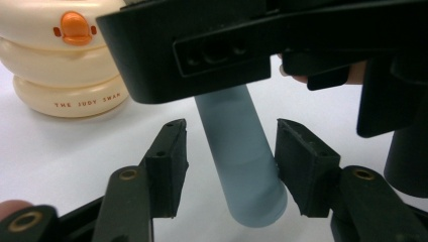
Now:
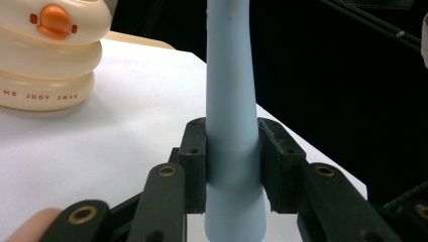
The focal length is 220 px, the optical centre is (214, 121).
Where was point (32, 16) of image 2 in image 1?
[55, 30]
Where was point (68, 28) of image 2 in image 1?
[88, 31]
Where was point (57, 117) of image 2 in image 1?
[109, 117]
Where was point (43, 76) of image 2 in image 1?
[85, 83]
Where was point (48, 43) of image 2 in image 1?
[78, 51]
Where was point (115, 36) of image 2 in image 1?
hidden
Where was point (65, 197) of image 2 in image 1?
hidden
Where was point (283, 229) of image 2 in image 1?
hidden
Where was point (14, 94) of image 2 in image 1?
[69, 105]
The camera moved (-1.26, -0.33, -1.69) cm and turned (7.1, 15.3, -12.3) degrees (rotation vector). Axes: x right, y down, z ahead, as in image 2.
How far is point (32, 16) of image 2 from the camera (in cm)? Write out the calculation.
In image 1: (55, 30)
Lens distortion: small
Corrected for the turn = (55, 30) rotated by (-7.1, -15.3, 12.3) degrees = (-15, -3)
Disparity in x = -15 - 32 = -47 px
Pixels from centre = -15 - 214 = -229 px
Depth = (focal length × move right - pixels from centre × move ahead) / disparity = (220 × (-1.26) - (-229) × (-1.69)) / (-47) = (-277.2 - 387.01) / (-47) = -664.21 / (-47) = 14.1 cm
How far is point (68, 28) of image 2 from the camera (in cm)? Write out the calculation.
In image 1: (88, 31)
Lens distortion: small
Corrected for the turn = (88, 31) rotated by (-7.1, -15.3, 12.3) degrees = (30, 12)
Disparity in x = 30 - 68 = -38 px
Pixels from centre = 30 - 214 = -184 px
Depth = (focal length × move right - pixels from centre × move ahead) / disparity = (220 × (-1.26) - (-184) × (-1.69)) / (-38) = (-277.2 - 310.96) / (-38) = -588.16 / (-38) = 15.5 cm
